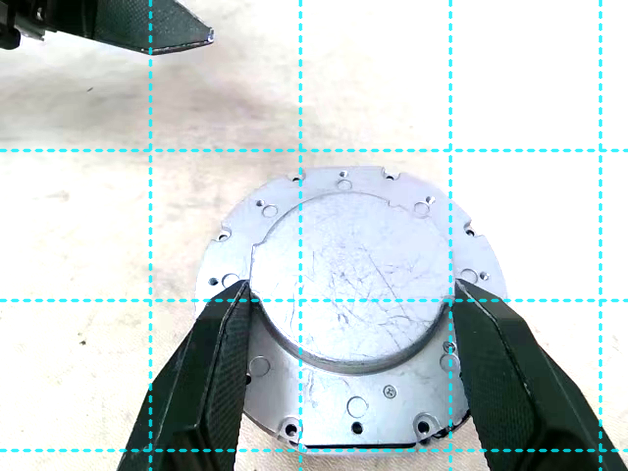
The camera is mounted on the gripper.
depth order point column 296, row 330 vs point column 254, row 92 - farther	Point column 254, row 92
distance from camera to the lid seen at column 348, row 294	10 cm
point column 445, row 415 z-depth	9 cm
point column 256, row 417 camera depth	9 cm
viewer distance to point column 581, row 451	6 cm
